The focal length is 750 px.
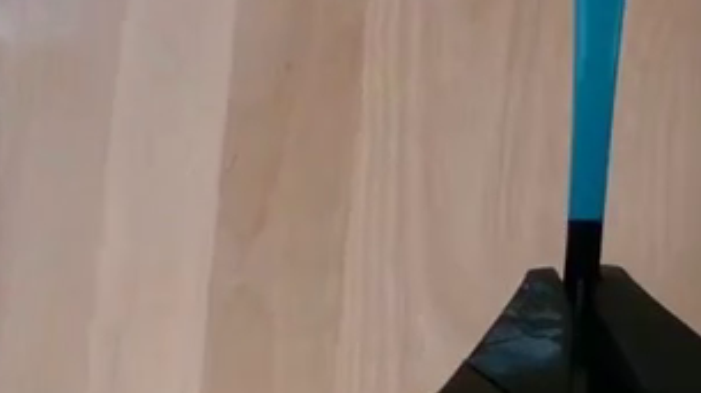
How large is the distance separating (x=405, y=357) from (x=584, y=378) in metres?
0.131

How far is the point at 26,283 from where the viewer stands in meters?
0.283

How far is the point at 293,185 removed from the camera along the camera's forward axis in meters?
0.235

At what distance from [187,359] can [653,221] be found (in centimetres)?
15.0

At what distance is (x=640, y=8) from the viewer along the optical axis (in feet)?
0.618

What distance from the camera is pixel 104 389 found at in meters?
0.263

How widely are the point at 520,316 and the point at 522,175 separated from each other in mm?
119

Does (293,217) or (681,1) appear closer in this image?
(681,1)

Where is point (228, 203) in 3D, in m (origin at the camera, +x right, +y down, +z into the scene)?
(-0.037, 0.002, 0.246)

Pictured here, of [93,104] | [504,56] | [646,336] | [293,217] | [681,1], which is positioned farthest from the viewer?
[93,104]

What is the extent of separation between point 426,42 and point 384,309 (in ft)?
0.257

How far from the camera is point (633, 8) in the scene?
18.9 centimetres

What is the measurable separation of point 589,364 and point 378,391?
0.138m

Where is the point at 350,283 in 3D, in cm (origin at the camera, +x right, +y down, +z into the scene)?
(0.1, 2.6, 22.3)

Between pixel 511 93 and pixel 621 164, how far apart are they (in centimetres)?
3.7

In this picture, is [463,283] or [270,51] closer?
[463,283]

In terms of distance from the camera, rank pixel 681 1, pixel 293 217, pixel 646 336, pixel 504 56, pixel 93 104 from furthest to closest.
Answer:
pixel 93 104
pixel 293 217
pixel 504 56
pixel 681 1
pixel 646 336

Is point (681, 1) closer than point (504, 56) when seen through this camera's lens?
Yes

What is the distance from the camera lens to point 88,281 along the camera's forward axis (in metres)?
0.270

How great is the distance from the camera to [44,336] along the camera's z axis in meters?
0.277

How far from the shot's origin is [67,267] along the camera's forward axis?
10.83 inches

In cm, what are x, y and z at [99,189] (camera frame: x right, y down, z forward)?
(-8.3, -0.3, 27.2)

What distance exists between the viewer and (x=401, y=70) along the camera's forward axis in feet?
0.725
